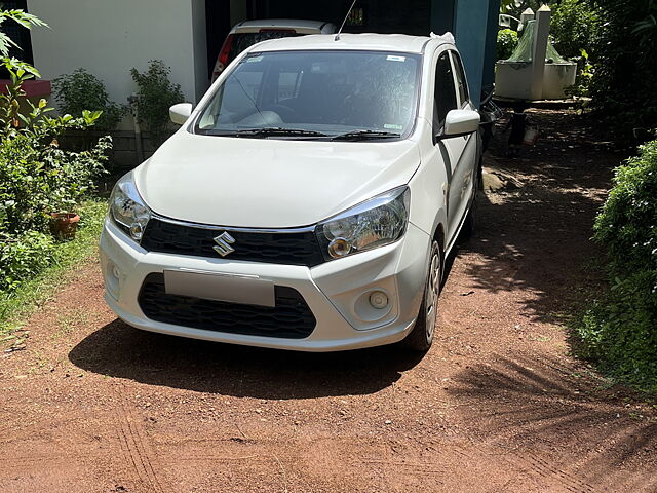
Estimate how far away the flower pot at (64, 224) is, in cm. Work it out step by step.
Edges: (49, 226), (78, 226)
True size ≈ 26.3 cm
Size in pixels = 78 − 49 = 29 px
Focal length ≈ 690 px
Distance = focal length × true size ÷ size in pixels = 690 × 26.3 ÷ 29 = 625.8 cm
